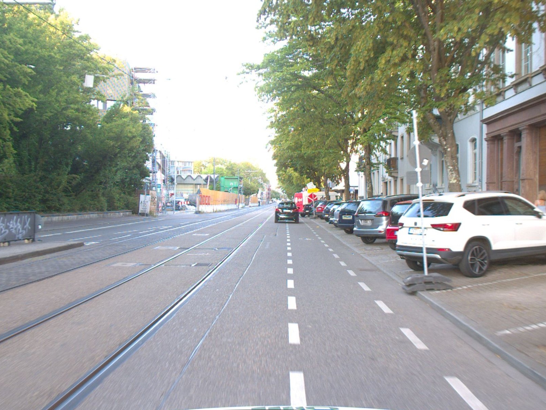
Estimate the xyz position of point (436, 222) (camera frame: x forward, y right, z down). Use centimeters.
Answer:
(1099, 324, 33)

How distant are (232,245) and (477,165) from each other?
1388 centimetres

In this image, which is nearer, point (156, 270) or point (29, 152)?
point (156, 270)

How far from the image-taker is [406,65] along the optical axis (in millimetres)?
12763

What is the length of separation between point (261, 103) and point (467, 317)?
25.3 m

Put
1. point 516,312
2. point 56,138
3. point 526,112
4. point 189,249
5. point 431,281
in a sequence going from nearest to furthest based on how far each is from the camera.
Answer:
1. point 516,312
2. point 431,281
3. point 189,249
4. point 526,112
5. point 56,138

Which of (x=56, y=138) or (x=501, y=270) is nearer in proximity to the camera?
(x=501, y=270)

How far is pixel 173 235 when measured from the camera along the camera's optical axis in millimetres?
22340

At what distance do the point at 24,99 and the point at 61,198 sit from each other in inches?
576

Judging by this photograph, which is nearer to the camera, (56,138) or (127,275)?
(127,275)

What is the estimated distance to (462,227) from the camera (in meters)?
10.8

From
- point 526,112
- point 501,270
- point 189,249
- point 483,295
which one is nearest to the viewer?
point 483,295

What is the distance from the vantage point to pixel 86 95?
121 feet

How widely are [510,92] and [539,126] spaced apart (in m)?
2.41

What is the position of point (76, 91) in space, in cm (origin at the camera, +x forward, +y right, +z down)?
(3699, -1328, -733)

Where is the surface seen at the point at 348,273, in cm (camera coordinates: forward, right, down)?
(1166, 158, 138)

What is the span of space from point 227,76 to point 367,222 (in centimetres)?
699

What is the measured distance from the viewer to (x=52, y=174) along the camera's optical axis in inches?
1414

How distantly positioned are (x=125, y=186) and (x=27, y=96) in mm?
29280

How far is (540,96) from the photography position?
19144 millimetres

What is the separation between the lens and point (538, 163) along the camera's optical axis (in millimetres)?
20349

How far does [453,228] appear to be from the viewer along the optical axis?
10814mm

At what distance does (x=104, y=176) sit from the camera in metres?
42.4
